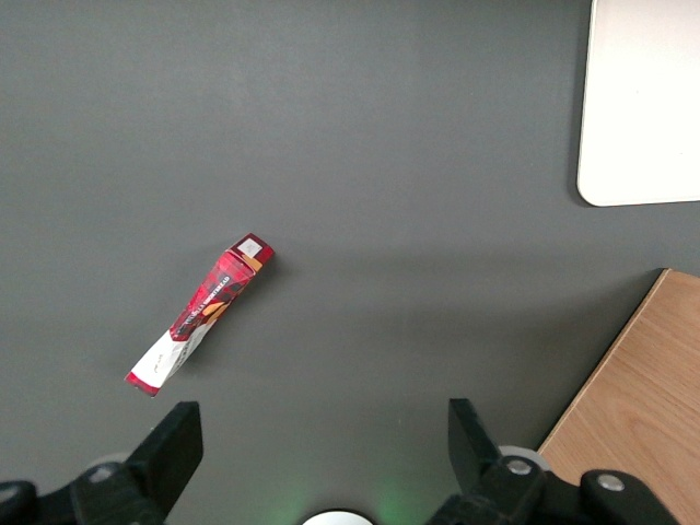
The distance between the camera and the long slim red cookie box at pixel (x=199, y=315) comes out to 47.3 centimetres.
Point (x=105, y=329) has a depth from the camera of 59.8 centimetres.
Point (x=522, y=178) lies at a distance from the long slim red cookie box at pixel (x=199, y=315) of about 42.7 centimetres.
